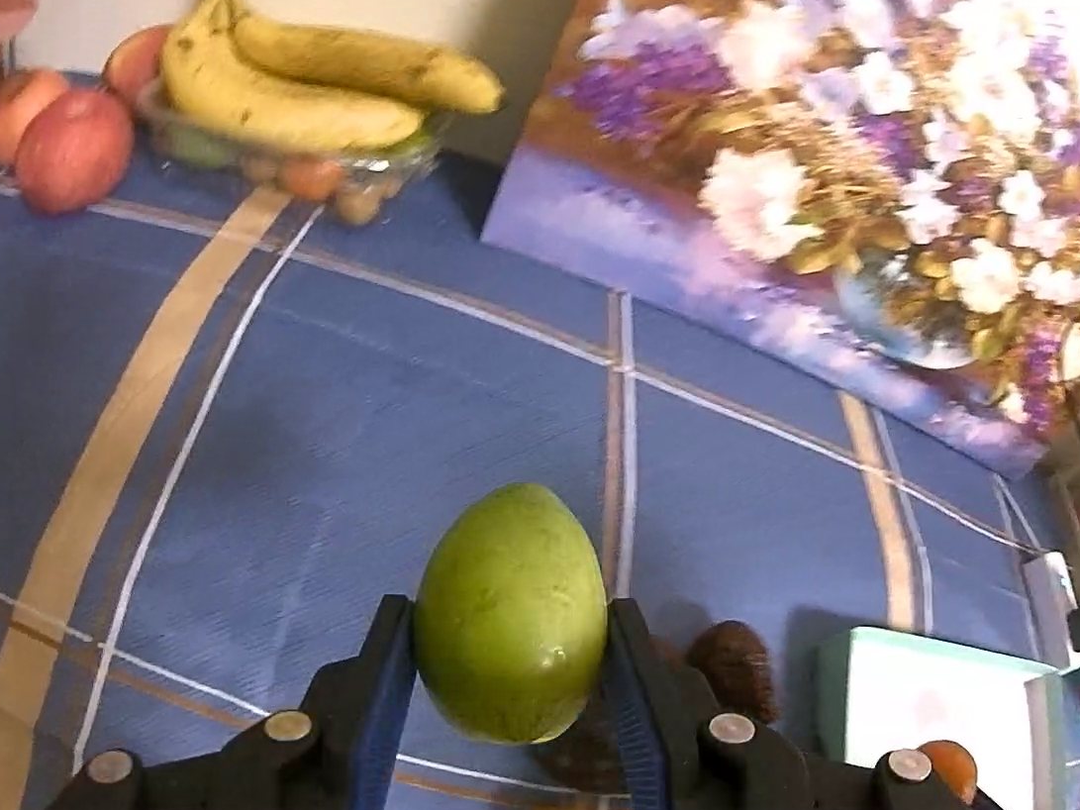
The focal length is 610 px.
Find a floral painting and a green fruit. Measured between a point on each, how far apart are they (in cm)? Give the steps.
Floral painting: pixel (807, 123), depth ~ 29.0 cm
Green fruit: pixel (510, 610), depth ~ 10.0 cm
Offset in the image plane ~ 28.7 cm
Depth offset = 29.0 - 10.0 = 19.0 cm
Distance = sqrt(offset in the image plane**2 + depth offset**2) = sqrt(28.7**2 + 19.0**2) = 34.4 cm
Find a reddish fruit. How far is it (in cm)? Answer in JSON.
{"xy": [75, 150], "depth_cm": 24.7}
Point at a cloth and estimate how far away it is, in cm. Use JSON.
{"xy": [306, 395], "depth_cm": 26.8}
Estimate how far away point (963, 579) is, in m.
0.359
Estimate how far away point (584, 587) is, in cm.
10.7
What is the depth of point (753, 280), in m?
0.368
